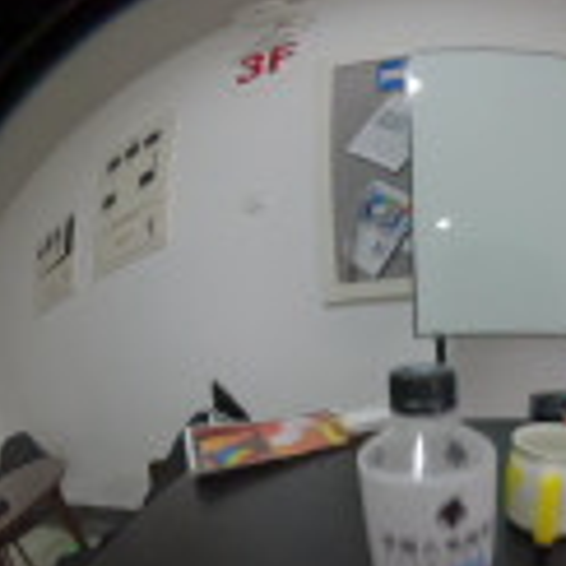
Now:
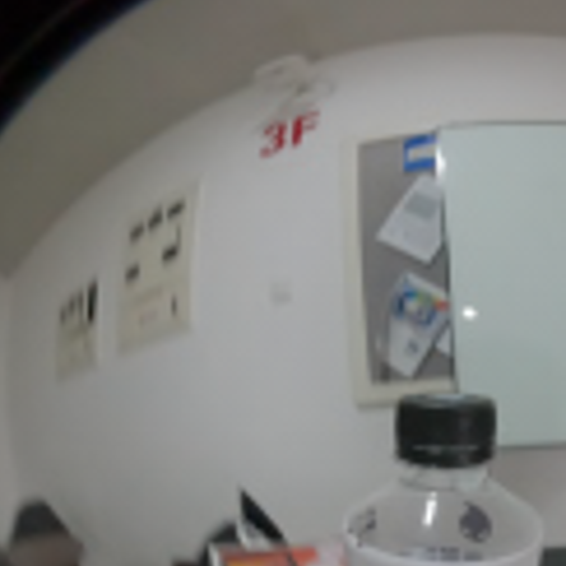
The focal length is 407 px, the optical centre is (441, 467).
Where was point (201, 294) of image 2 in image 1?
[176, 212]
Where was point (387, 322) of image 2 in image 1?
[354, 226]
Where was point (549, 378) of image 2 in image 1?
[504, 273]
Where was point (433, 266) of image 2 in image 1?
[400, 175]
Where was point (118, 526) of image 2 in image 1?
[96, 446]
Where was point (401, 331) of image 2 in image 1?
[368, 234]
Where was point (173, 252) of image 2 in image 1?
[150, 177]
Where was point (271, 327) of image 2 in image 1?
[243, 235]
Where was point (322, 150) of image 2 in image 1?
[297, 76]
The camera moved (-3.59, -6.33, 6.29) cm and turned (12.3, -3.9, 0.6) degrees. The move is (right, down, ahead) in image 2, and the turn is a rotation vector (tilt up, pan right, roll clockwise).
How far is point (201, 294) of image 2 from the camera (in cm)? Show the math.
Match in image 1: (176, 212)
Lens distortion: too large to triangulate
Estimated depth ≈ 133.0 cm
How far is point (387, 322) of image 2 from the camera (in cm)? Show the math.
Match in image 1: (354, 226)
Lens distortion: too large to triangulate
Estimated depth ≈ 126.8 cm
